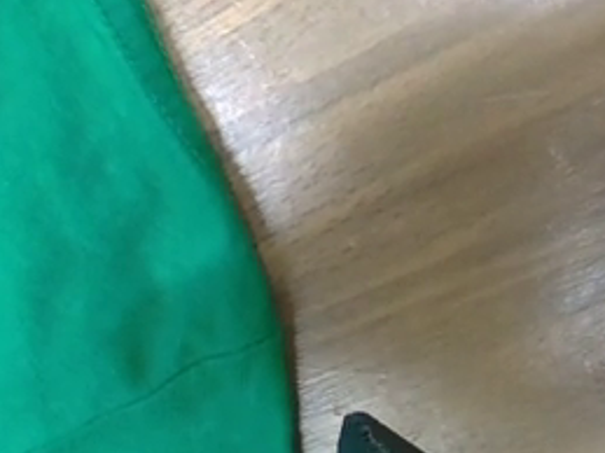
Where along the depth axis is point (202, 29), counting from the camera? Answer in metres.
~0.181 metres.
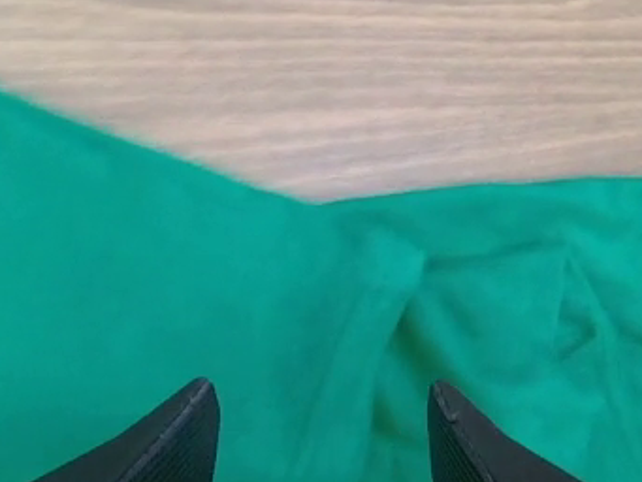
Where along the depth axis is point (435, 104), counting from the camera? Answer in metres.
~0.303 metres.
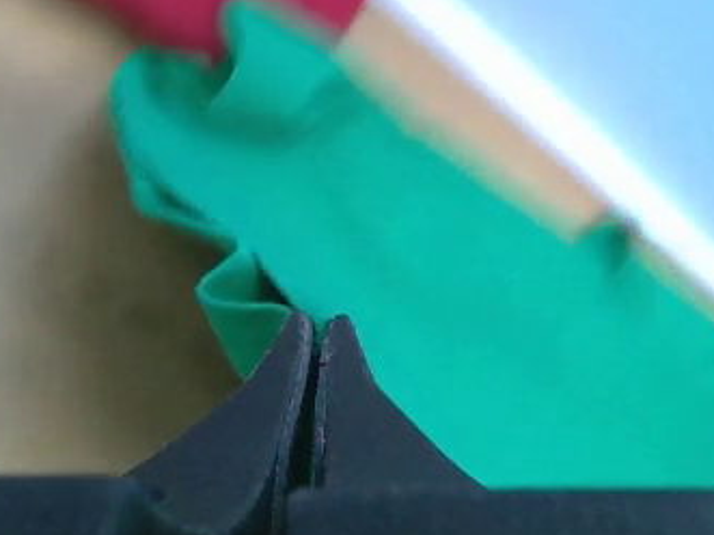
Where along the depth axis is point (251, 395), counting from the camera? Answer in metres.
~0.106 metres.
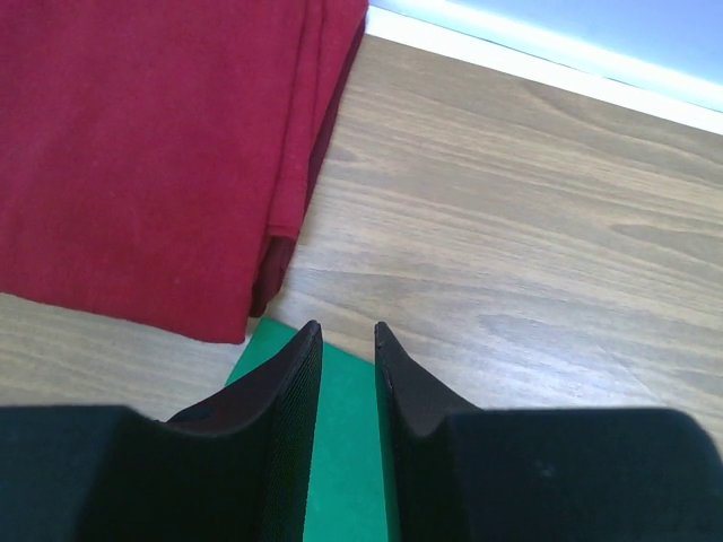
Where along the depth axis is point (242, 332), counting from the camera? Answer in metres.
~0.188 metres.
